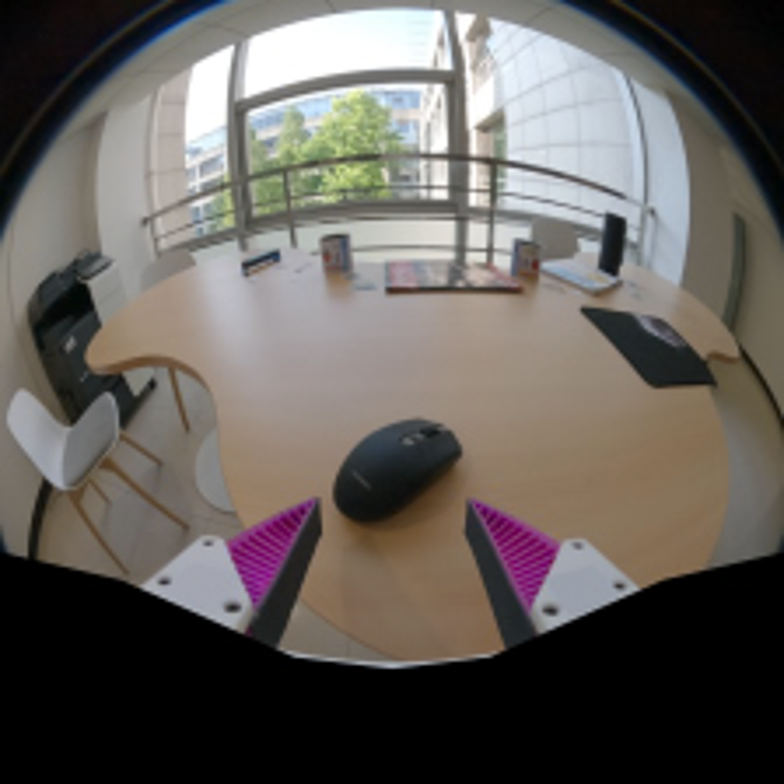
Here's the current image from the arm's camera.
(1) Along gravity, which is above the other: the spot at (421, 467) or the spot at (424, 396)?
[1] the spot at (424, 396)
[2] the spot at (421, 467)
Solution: [2]
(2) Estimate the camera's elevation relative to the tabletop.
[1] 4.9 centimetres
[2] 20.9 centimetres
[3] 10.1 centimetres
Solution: [2]
